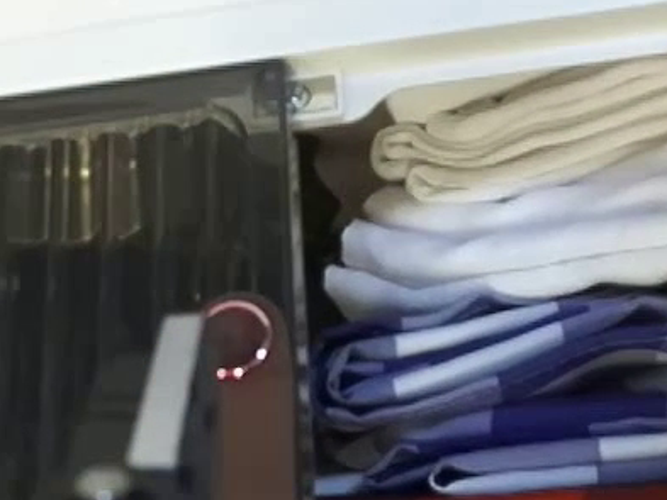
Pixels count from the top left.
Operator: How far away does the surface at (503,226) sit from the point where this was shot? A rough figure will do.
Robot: Close to 34 cm.
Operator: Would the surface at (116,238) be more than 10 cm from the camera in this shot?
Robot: Yep.
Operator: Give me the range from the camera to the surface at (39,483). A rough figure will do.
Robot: The surface at (39,483) sits about 24 cm away.
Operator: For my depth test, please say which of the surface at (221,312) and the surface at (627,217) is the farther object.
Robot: It would be the surface at (627,217).
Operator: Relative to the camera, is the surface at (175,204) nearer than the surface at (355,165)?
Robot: Yep.
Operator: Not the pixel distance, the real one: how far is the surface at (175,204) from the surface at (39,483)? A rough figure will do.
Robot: Estimated: 6 cm.
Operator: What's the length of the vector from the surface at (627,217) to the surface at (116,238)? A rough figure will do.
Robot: Best guess: 13 cm.
